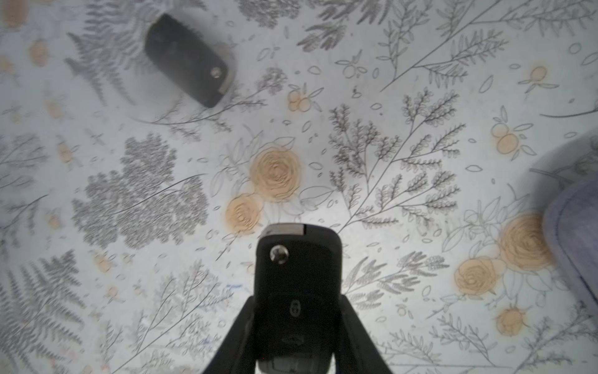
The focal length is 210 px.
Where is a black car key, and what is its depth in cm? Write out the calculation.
Position in the image: (177, 51)
Edges: (150, 27), (224, 93)
Size in the image = √((224 - 150)² + (93 - 27)²) = 99 px
Real size ≈ 6.6 cm
Distance from the camera = focal length × real size / size in the image = 210 × 6.6 / 99 = 14.0 cm
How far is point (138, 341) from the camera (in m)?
0.195
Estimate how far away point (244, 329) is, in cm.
7.2
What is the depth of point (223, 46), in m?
0.154
